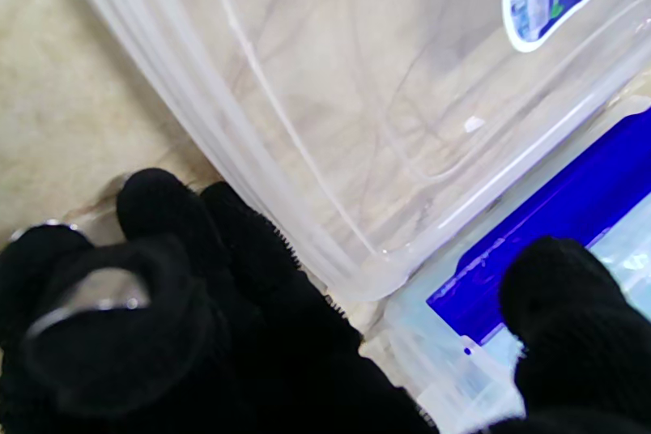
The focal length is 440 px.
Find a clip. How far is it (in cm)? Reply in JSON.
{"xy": [582, 206], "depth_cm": 19.0}
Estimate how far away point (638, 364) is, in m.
0.069
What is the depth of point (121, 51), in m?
0.090
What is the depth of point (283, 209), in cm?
14.0
